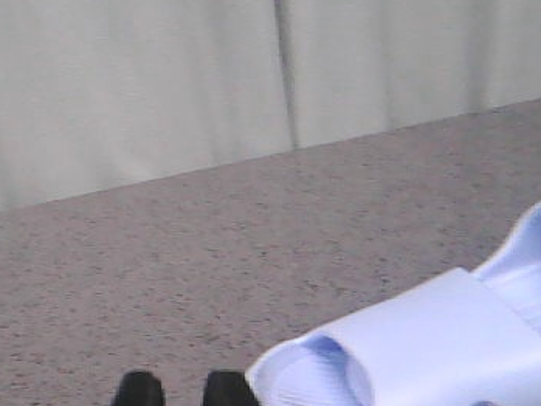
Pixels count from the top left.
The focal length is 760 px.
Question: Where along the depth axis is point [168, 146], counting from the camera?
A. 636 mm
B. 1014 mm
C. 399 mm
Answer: A.

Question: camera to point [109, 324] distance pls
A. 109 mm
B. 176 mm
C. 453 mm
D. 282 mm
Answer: C.

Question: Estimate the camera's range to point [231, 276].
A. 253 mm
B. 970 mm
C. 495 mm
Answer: C.

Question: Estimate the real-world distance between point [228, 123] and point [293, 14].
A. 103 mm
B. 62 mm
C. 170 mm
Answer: A.

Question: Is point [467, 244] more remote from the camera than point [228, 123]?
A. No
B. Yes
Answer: A.

